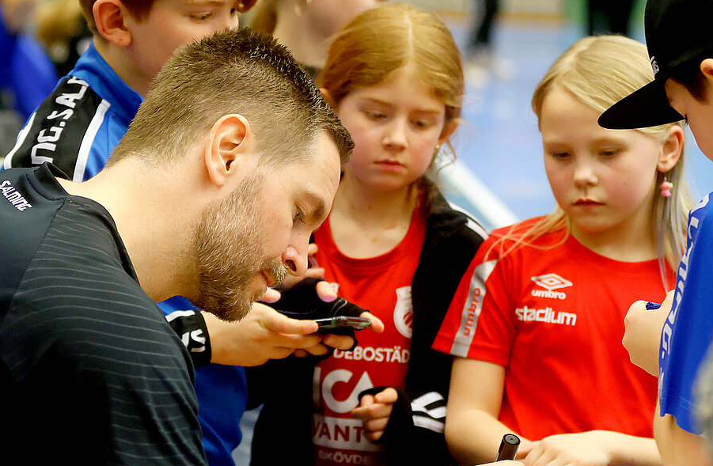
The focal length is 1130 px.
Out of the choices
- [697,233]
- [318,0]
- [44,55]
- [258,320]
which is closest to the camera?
[697,233]

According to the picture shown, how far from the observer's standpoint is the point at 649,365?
69.1 inches

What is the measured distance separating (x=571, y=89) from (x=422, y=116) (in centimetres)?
35

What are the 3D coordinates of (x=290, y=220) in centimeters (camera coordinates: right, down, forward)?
(-10, -2, 164)

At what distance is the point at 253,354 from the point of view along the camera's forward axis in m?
2.18

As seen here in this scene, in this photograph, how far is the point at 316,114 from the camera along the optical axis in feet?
5.62

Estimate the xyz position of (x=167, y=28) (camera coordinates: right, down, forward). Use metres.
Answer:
(-0.38, -0.41, 2.31)

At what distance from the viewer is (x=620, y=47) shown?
96.7 inches

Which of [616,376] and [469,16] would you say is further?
[469,16]

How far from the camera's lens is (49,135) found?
2.19 m

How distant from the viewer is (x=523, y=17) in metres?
19.8

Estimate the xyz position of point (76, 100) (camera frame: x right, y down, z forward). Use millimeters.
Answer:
(-558, -262, 2278)

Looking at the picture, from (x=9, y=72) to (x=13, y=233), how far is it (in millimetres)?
5677

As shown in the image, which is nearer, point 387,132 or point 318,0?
point 387,132

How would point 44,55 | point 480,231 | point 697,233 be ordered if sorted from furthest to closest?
point 44,55 > point 480,231 > point 697,233

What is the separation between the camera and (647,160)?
2.35 m

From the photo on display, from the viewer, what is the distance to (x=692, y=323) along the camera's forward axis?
148 centimetres

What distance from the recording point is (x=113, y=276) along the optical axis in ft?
4.53

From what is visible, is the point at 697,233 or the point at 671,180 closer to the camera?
the point at 697,233

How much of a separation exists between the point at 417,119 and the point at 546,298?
517 mm

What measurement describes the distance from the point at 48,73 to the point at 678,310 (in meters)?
5.50

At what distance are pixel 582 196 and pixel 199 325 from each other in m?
0.82

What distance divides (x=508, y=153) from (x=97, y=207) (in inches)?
362
